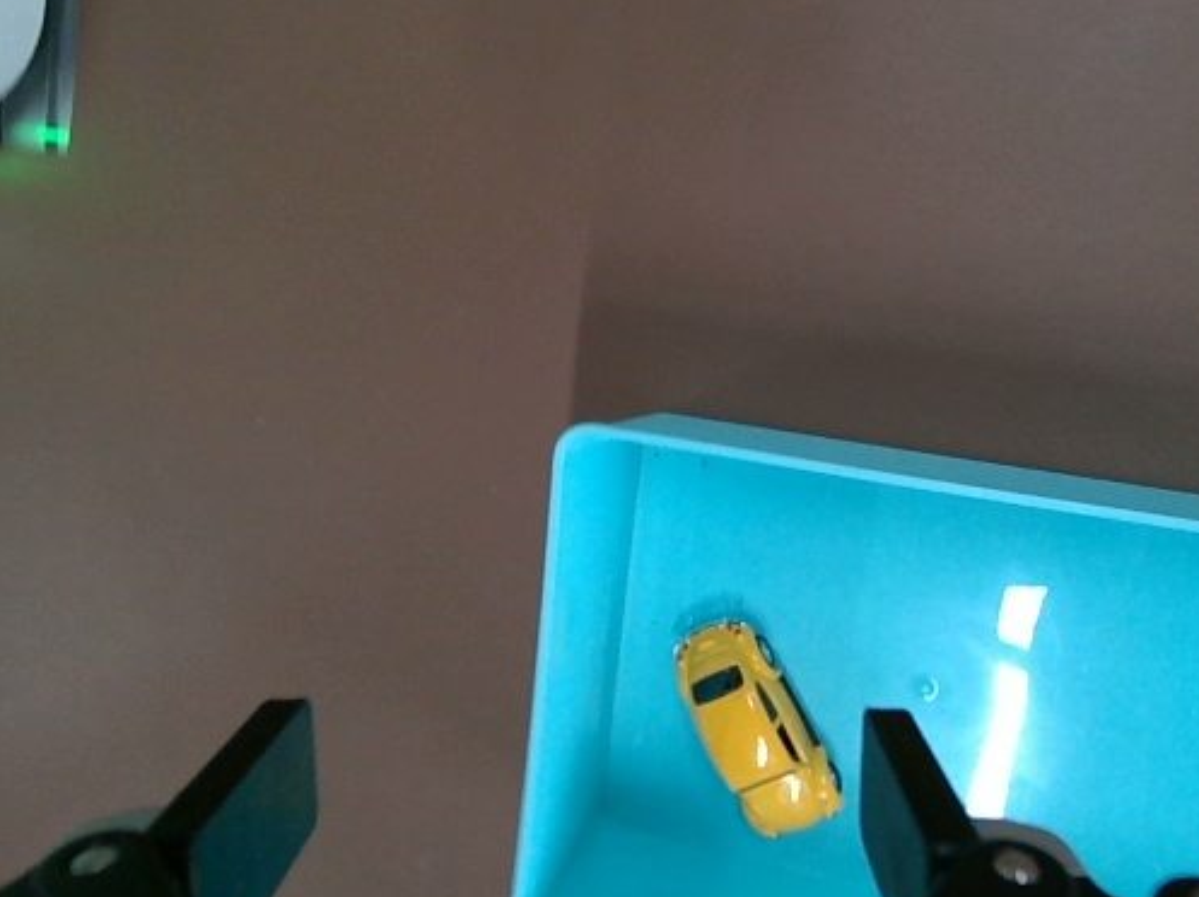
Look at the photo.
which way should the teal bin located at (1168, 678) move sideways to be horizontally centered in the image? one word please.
Left
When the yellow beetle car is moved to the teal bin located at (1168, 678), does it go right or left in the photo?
Right
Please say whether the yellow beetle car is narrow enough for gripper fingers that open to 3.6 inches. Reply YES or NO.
YES
